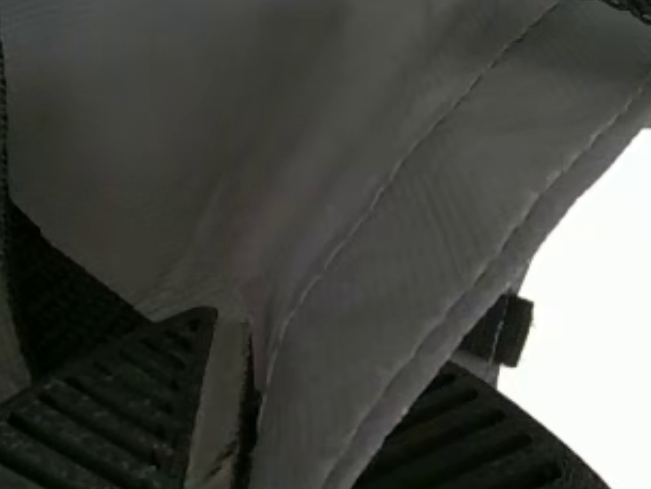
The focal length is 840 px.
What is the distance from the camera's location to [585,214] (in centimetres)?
40.4

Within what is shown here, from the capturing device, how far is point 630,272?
0.408 meters

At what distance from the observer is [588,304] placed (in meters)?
0.392

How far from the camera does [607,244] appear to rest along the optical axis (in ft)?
1.330
